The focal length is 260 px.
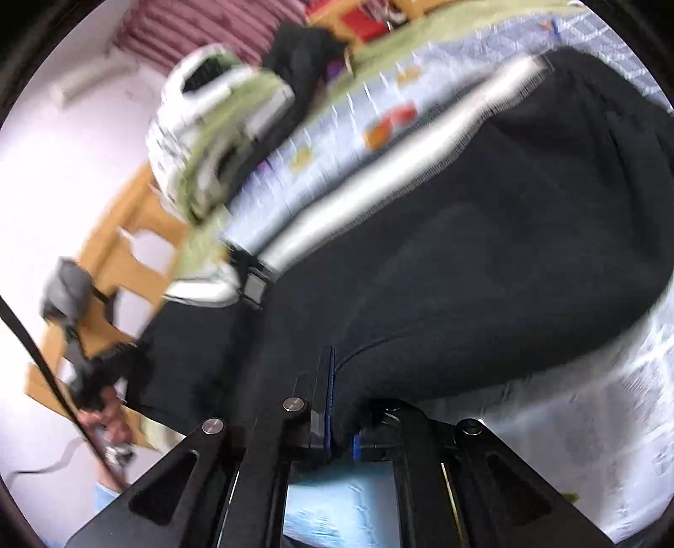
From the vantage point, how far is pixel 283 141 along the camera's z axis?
22.95 inches

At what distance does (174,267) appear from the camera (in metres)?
0.814

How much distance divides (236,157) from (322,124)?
267mm

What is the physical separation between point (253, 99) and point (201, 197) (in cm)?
35.1

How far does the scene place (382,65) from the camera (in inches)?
19.18

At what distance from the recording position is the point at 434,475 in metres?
0.046

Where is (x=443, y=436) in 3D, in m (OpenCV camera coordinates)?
(0.031, 0.045, 0.065)

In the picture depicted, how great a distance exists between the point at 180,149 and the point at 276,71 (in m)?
0.383

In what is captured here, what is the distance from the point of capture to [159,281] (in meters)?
0.755

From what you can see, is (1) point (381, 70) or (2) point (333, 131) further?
(1) point (381, 70)

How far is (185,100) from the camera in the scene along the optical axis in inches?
18.68

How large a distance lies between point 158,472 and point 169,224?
106.7 centimetres

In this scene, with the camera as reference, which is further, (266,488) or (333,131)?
(333,131)

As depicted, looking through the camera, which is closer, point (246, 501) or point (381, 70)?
point (246, 501)

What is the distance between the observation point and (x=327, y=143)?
40.8 centimetres

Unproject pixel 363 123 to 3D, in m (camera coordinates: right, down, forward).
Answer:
(0.034, -0.261, 0.355)

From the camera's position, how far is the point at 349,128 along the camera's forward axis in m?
0.381

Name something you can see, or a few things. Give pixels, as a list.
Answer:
- pants (484,252)
